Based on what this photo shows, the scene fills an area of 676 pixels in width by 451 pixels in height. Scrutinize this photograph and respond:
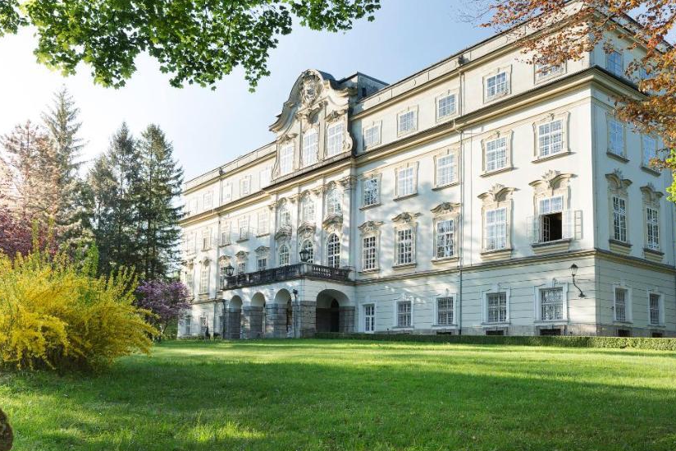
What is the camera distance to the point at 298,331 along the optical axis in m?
34.3

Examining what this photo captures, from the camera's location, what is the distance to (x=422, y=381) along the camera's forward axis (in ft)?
31.4

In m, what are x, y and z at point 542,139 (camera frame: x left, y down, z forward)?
(-10.34, -4.29, 28.93)

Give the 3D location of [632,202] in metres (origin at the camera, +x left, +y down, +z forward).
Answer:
(-14.81, -1.06, 28.71)

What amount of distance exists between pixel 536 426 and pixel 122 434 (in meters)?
4.36

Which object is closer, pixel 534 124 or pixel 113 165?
pixel 534 124

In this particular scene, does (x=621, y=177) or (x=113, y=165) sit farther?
(x=113, y=165)

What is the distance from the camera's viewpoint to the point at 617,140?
1114 inches

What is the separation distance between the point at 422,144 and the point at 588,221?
451 inches

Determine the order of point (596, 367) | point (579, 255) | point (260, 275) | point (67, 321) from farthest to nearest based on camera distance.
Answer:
point (260, 275) → point (579, 255) → point (596, 367) → point (67, 321)

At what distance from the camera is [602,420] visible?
6.38 m

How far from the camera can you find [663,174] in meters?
30.6

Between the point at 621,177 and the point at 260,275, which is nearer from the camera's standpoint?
the point at 621,177

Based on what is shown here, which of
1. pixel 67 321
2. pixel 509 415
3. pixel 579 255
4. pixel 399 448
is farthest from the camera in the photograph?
pixel 579 255

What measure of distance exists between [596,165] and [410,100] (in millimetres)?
13094

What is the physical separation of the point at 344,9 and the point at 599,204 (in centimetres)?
2238

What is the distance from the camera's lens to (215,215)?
5269 centimetres

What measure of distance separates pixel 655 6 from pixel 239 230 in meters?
41.6

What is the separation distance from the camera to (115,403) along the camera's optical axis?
23.2 ft

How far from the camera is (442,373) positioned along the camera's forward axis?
10946mm

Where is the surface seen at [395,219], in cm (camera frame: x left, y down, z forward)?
(-362, -29, 3530)

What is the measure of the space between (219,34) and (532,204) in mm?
23598

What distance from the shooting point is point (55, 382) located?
8.46 m
